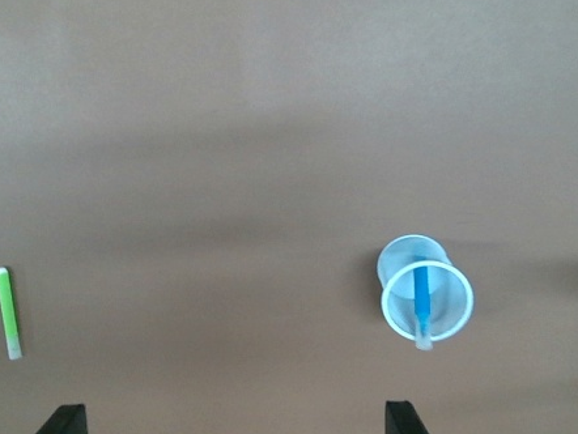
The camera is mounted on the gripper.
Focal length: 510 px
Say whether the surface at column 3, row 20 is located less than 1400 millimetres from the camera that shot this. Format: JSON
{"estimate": true}

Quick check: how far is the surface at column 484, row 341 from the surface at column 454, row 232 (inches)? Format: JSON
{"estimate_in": 6}

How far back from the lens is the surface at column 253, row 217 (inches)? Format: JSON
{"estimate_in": 24}

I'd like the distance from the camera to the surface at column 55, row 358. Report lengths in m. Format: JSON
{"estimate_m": 0.69}

